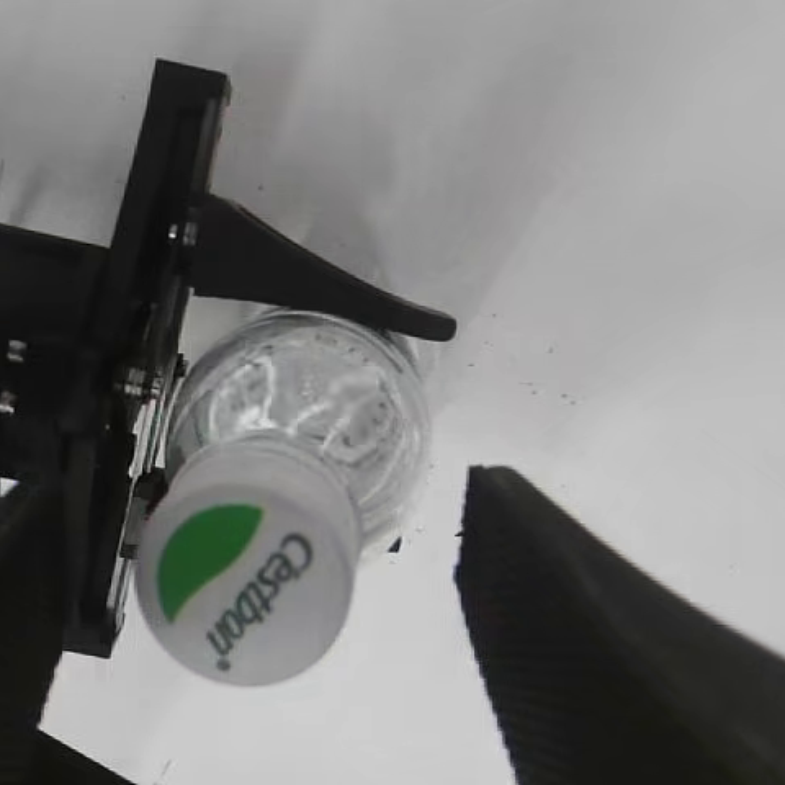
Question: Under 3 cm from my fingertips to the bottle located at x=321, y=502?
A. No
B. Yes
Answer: B.

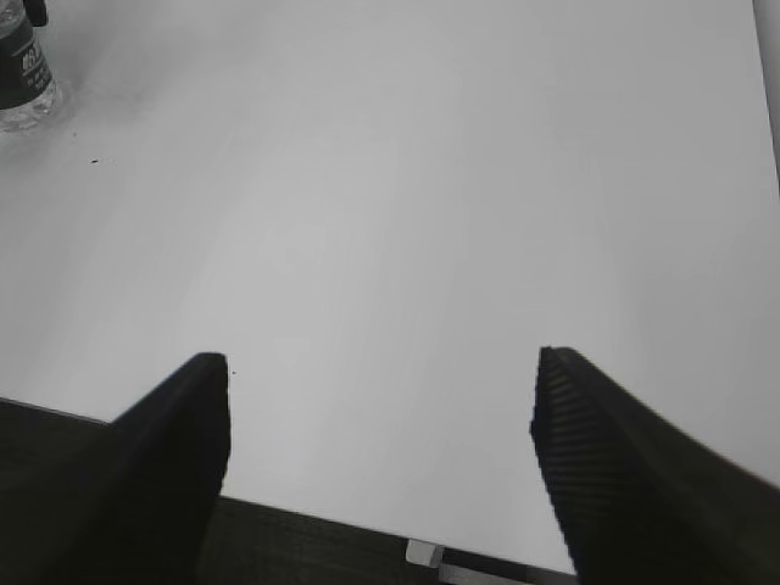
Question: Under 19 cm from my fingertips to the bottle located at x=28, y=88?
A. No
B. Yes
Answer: A.

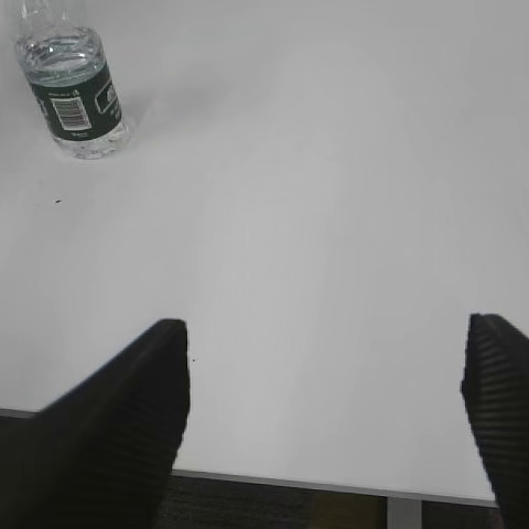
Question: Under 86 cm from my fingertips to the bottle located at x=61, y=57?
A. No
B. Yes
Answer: B.

